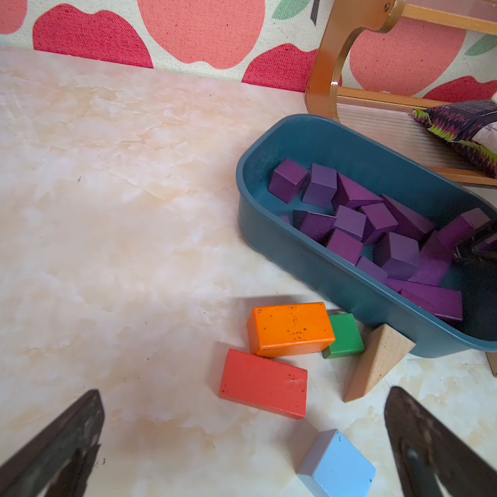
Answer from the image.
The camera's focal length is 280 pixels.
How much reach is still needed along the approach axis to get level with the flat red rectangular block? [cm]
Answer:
6.9
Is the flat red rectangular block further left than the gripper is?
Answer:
No.
